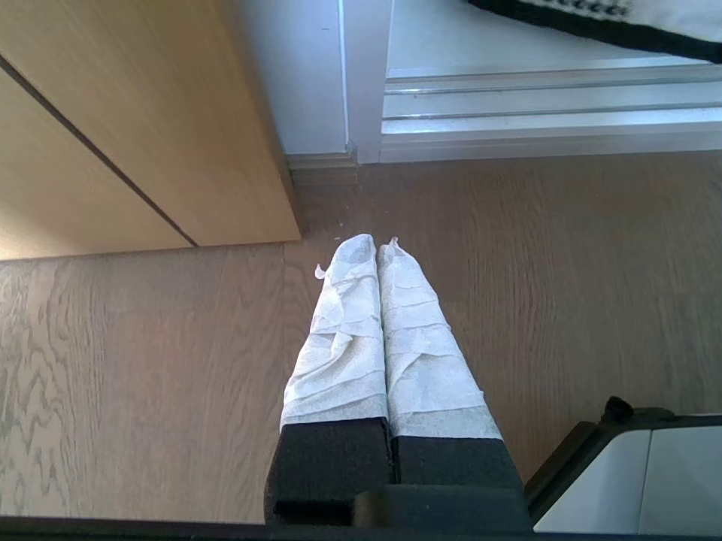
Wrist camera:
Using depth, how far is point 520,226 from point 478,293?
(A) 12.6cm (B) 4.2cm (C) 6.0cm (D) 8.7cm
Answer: (A) 12.6cm
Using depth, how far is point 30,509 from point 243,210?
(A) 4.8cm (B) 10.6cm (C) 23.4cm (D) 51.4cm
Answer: (D) 51.4cm
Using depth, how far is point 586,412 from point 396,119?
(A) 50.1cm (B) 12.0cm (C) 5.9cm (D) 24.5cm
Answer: (A) 50.1cm
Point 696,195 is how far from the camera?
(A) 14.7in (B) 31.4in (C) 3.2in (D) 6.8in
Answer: (B) 31.4in
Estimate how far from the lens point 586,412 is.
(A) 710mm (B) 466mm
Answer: (A) 710mm
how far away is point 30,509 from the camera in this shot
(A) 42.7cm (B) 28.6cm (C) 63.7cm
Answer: (C) 63.7cm
